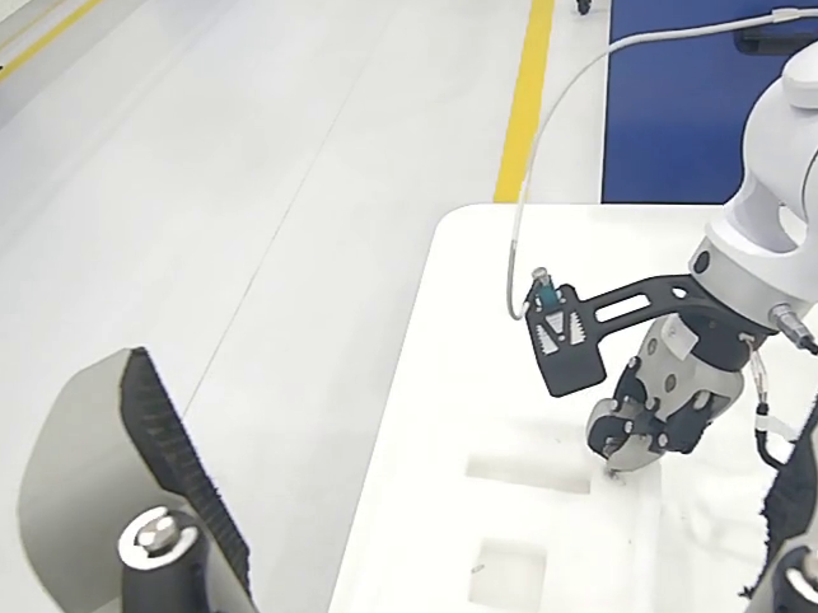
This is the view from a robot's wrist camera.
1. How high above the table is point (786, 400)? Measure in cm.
0.0 centimetres
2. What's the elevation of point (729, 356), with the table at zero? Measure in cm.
16.7 centimetres
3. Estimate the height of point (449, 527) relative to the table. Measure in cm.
2.9 centimetres
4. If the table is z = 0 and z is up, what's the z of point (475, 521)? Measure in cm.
2.7 centimetres
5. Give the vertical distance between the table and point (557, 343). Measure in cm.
19.8 centimetres
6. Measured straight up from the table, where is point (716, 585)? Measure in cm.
0.0 centimetres
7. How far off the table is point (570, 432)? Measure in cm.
3.3 centimetres
